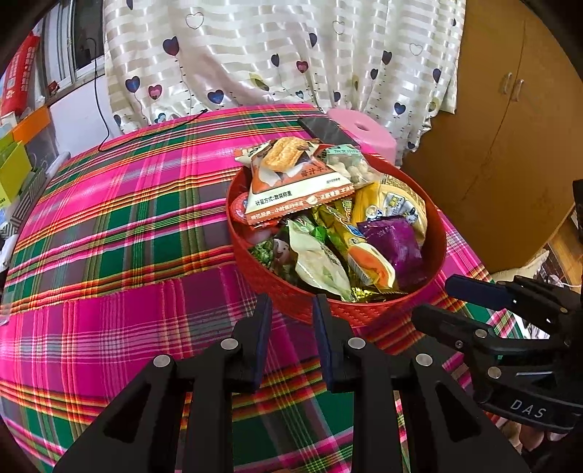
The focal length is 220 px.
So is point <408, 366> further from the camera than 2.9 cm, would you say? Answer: Yes
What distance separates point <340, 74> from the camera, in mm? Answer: 581 mm
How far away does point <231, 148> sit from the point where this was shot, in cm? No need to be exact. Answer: 35 cm
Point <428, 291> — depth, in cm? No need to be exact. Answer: 20 cm
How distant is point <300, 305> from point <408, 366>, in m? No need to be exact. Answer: 0.09 m
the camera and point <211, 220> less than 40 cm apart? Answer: Yes
